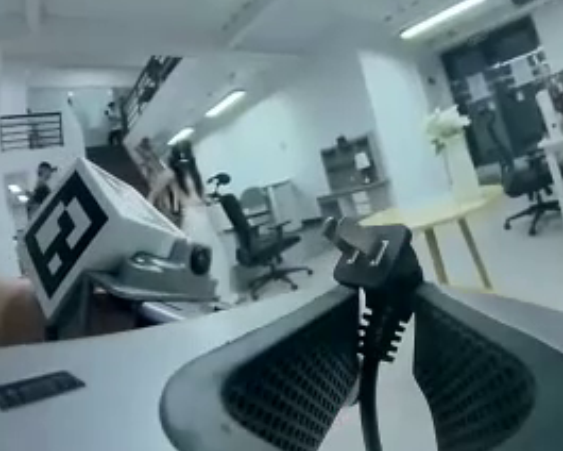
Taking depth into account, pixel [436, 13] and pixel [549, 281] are 10.5 ft apart.
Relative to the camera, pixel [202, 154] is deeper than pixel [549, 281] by 14.9 ft.
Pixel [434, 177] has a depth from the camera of 13.2 ft.
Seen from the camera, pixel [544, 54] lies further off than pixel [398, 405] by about 5.5 ft.
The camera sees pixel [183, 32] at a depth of 10.6 ft.
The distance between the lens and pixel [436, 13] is 9.4 ft.
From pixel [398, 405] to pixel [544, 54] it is 14.9 ft.
